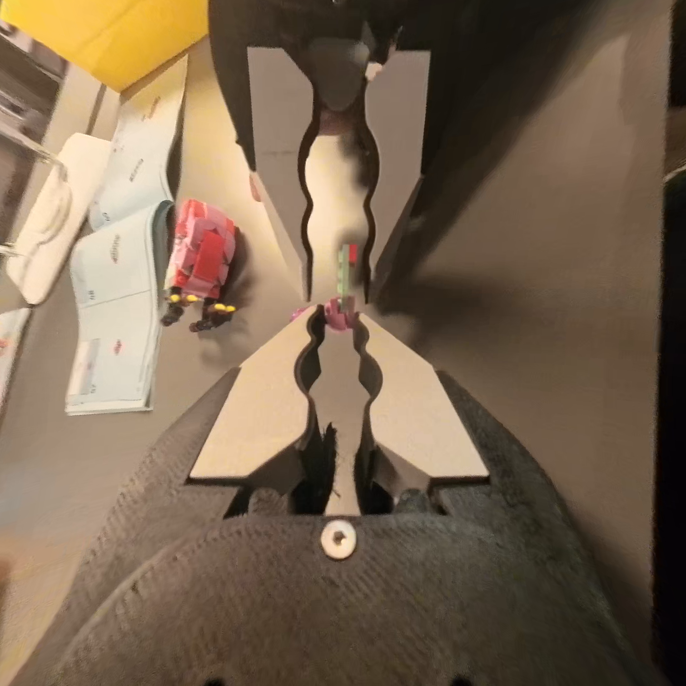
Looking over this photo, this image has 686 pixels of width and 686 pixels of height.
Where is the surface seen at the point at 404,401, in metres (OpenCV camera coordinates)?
(0.018, 0.017, 0.083)

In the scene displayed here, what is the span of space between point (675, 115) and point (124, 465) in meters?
1.200

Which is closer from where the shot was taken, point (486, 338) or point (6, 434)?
point (486, 338)

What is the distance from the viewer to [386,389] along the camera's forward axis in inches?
3.46

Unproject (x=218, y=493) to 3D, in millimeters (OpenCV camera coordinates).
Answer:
(-26, 32, 60)

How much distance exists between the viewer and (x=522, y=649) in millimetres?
39

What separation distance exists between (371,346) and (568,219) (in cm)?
11.5

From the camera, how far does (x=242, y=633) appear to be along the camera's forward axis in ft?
0.132

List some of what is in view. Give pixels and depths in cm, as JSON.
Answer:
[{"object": "open booklet", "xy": [115, 297], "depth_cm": 27.7}]

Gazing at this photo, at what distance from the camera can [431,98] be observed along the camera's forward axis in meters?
0.115

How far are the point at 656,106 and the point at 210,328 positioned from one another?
27.1 centimetres

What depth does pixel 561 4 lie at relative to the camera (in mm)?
154

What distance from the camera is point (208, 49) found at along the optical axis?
305 mm

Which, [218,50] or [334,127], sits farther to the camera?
[334,127]

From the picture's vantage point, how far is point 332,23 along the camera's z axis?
0.353 feet

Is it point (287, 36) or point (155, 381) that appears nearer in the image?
point (287, 36)

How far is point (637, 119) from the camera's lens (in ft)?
0.427

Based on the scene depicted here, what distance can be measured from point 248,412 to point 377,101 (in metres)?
0.127
